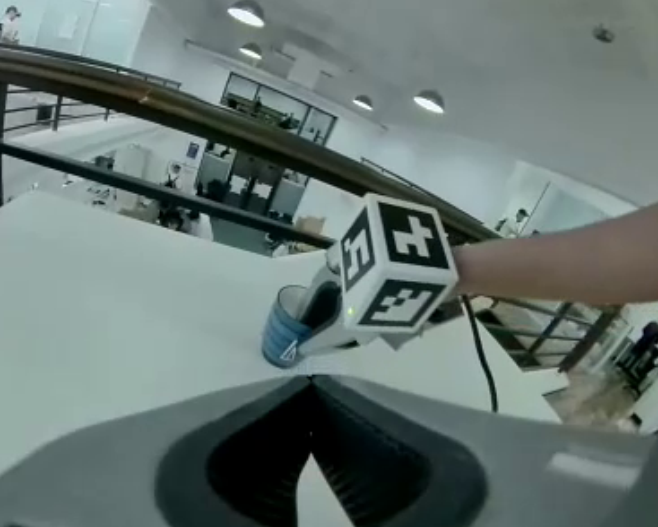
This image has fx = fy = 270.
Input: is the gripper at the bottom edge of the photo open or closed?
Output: its fingers look closed, with the tips meeting.
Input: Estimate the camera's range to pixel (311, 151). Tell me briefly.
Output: Maybe 57.1 cm.
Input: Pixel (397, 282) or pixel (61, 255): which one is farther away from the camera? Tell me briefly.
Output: Pixel (61, 255) lies farther out.
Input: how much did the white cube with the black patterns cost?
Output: i can't tell its price from a photo.
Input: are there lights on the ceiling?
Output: yes, several
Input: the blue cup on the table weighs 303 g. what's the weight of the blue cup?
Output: 303 g
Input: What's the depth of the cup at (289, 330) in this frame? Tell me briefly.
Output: 33.6 cm or so.
